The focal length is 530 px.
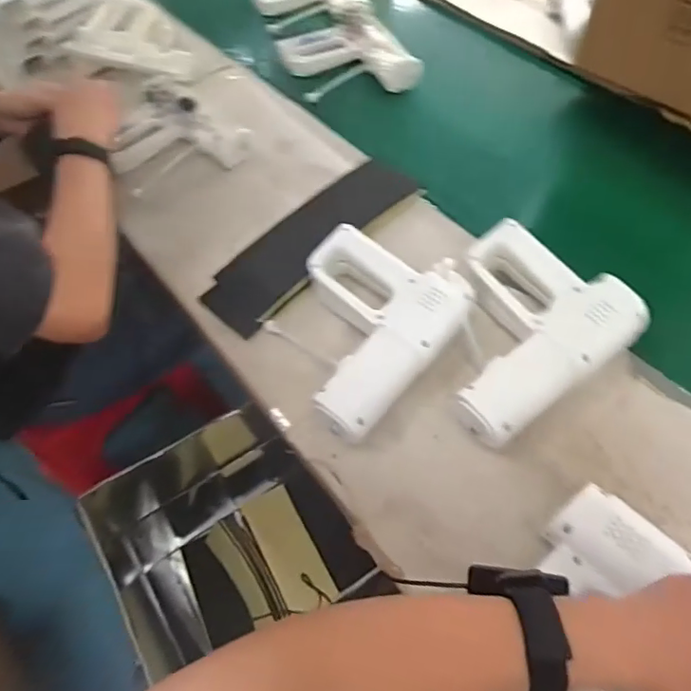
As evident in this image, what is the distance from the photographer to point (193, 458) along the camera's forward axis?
1.101 m

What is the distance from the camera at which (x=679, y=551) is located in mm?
419

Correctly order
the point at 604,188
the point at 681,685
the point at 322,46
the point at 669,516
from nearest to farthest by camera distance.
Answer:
the point at 681,685
the point at 669,516
the point at 604,188
the point at 322,46

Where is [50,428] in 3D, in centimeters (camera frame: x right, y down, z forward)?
(-45.5, 12.8, 82.1)

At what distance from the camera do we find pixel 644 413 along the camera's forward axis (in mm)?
526

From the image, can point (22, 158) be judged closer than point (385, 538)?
No

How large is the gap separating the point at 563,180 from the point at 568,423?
0.437 m

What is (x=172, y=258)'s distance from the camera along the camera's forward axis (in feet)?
2.223

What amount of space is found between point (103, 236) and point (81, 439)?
1.479ft

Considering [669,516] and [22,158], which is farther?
[22,158]

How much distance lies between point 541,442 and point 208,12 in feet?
4.768

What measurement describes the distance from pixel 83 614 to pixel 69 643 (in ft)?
0.280

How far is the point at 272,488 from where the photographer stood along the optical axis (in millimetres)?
1249

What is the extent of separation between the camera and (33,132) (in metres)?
0.836

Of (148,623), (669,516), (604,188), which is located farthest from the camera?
(148,623)

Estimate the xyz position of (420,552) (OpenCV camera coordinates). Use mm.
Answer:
(68, 186, 477)

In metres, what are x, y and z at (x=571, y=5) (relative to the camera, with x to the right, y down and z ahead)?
(0.389, -0.584, 0.913)

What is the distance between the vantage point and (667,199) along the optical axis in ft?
2.521

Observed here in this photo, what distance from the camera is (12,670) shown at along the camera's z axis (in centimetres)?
115.2

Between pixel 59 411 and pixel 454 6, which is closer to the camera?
pixel 59 411

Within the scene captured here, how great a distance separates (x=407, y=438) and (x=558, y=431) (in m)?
0.149

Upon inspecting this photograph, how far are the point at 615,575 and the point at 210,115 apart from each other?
780mm

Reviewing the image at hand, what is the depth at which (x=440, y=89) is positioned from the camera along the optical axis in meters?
0.858
